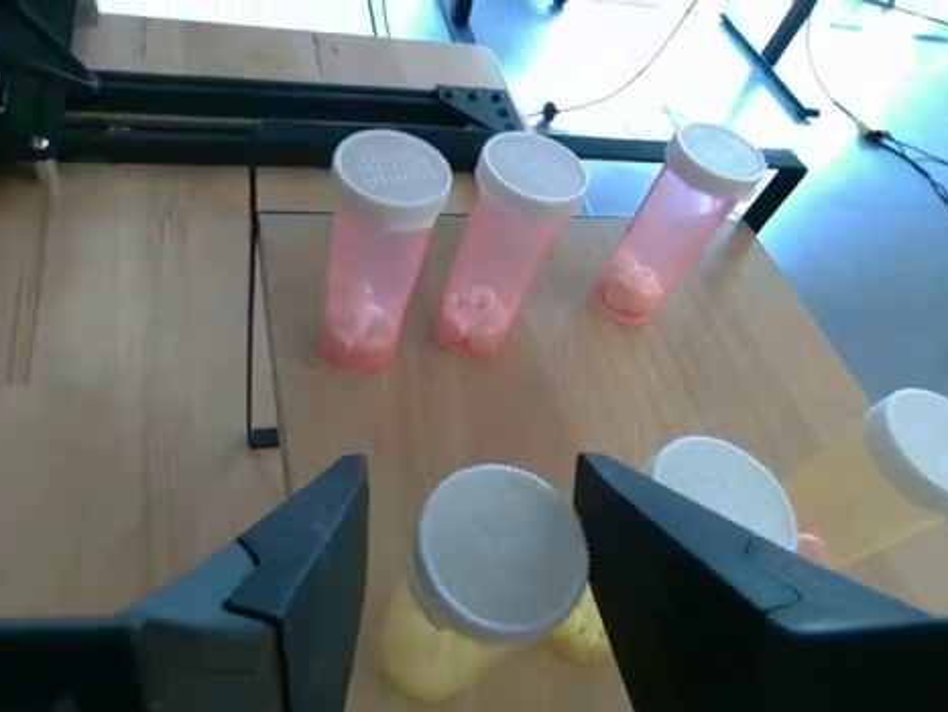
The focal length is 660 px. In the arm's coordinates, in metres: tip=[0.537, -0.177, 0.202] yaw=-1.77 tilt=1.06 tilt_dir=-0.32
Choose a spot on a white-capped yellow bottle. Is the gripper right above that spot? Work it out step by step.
White-capped yellow bottle: at (497, 560)
Spot straight below the gripper: (484, 480)
Offset right in the image ≈ -0.003 m
Offset up in the image ≈ -0.018 m
Image right, in the arm's axes = (cos(yaw), sin(yaw)) = (cos(-1.77), sin(-1.77)) = (-0.198, -0.980)
Image up, in the arm's axes = (-sin(yaw), cos(yaw)) = (0.980, -0.198)
Move = offset right × image right + offset up × image up = -0.003 × (-0.198, -0.980) + (-0.018) × (0.980, -0.198) = (-0.017, 0.007) m
New position = tip + move = (0.537, -0.177) + (-0.017, 0.007) = (0.520, -0.170) m
Distance to move = √((-0.017)² + 0.007²) = 0.018 m
Lined up (within 0.02 m)? 0.018 < 0.02, so yes
